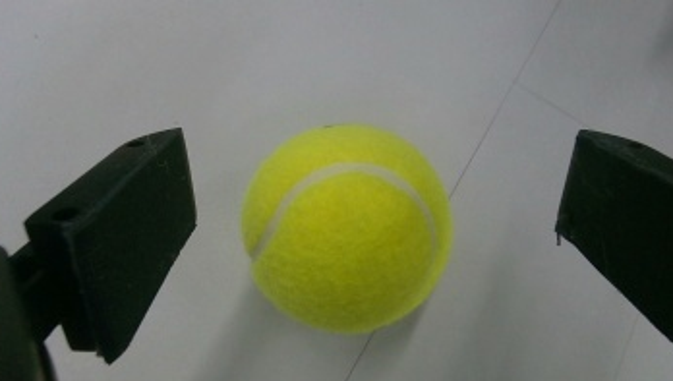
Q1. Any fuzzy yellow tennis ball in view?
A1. Yep

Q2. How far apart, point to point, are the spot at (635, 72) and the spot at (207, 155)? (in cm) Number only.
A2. 21.1

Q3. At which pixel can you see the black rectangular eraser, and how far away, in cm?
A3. Black rectangular eraser not visible

